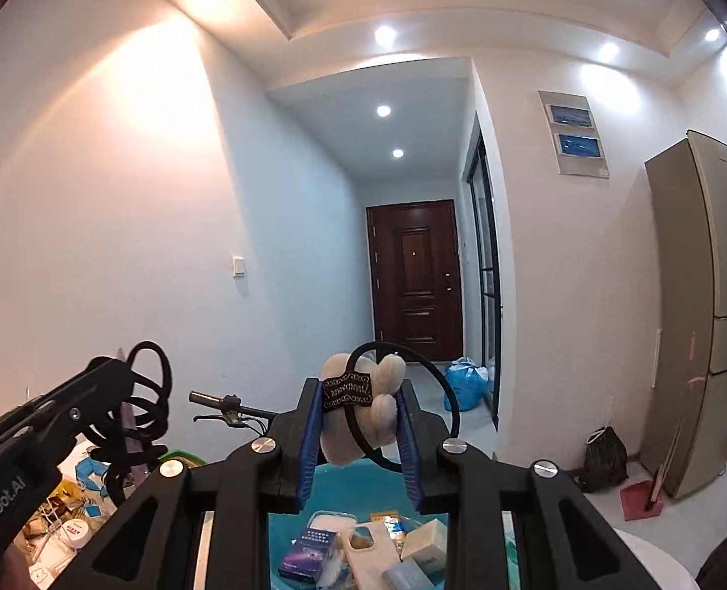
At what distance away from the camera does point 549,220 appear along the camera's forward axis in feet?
4.113

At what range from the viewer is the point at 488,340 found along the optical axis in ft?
8.837

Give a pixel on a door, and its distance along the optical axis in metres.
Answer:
(417,274), 4.070 metres

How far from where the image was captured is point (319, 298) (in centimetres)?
232.9

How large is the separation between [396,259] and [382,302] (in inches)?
24.12

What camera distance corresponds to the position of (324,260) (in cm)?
252.2

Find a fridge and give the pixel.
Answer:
(706, 314)

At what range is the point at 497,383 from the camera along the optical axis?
88.43 inches

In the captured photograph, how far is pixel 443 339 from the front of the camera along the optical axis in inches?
158.31

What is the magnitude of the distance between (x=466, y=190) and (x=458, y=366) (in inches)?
71.27

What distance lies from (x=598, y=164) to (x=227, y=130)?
1.879 m

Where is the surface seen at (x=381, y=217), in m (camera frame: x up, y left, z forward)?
(1.060, -0.246, 4.136)

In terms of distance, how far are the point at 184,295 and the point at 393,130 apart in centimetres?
225.5

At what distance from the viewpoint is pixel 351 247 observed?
10.940 ft

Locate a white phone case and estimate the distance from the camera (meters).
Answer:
[370,564], 0.288 meters

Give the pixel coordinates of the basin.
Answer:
(285, 589)

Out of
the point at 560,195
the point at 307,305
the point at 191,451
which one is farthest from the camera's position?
the point at 307,305

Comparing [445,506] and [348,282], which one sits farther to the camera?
[348,282]

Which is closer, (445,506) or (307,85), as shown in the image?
(445,506)

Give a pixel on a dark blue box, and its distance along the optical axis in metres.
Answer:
(307, 554), 0.287 metres

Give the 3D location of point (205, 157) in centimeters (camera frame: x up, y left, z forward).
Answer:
(60.4, 67.3, 110.9)

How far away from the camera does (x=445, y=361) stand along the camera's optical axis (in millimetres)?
3965
